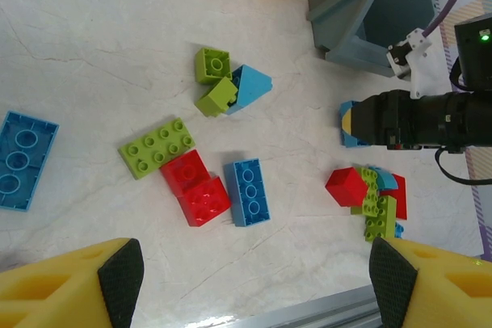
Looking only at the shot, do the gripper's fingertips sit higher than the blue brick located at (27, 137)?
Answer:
no
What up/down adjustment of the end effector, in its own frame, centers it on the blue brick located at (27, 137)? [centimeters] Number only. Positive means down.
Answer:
2.6
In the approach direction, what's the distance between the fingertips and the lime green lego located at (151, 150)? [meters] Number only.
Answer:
0.179
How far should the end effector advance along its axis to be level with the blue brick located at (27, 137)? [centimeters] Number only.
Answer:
13.1
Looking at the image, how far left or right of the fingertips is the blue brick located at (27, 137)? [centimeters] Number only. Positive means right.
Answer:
-16.0
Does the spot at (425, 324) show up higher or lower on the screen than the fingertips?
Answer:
lower
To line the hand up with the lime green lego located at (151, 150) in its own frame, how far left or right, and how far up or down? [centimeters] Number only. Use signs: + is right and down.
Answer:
(-9.1, 6.3)
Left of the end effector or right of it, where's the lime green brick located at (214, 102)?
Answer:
left
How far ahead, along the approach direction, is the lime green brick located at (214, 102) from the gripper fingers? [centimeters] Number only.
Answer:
22.0
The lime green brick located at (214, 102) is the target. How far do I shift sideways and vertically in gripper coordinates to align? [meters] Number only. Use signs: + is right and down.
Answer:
(-0.038, 0.033)
